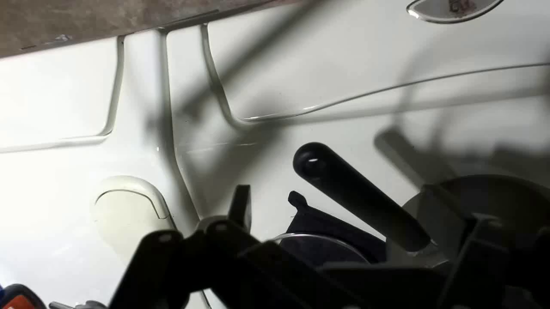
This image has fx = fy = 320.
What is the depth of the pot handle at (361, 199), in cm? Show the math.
Real size ≈ 2.7 cm
Edges: (351, 213), (373, 184)
Apparent size = √((373 - 351)² + (213 - 184)²) = 36 px
Distance = focal length × real size / apparent size = 320 × 2.7 / 36 = 24.0 cm
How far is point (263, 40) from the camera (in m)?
0.34
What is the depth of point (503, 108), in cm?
30.4
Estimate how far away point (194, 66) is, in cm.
37.7
